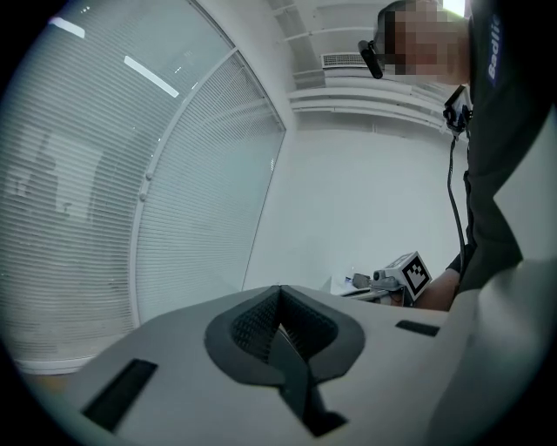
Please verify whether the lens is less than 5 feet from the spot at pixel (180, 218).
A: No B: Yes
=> B
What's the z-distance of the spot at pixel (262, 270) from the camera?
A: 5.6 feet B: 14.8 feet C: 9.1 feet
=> A
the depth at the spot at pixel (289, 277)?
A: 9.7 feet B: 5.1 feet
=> B
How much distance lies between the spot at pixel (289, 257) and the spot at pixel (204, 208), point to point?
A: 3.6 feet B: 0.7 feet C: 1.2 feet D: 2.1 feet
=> A
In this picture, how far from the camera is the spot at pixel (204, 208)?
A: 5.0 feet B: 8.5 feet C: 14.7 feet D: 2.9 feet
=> D
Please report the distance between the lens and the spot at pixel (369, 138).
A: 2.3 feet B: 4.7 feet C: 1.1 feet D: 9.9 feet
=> B
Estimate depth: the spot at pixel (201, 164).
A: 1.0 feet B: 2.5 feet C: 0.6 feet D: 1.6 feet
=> B
